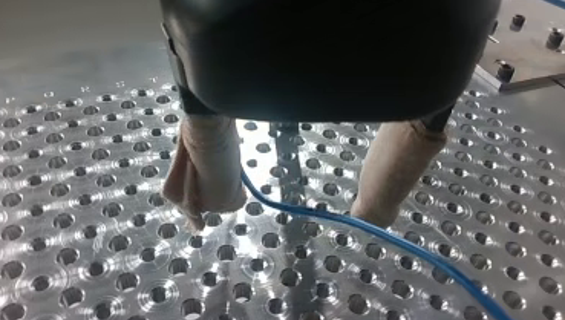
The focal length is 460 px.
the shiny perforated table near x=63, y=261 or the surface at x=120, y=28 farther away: The surface at x=120, y=28
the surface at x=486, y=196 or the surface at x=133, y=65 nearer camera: The surface at x=486, y=196
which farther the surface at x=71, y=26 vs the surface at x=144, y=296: The surface at x=71, y=26
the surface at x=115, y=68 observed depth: 29.6 centimeters
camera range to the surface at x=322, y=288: 18.3 centimeters
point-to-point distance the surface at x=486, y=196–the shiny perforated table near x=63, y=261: 19.5 centimeters
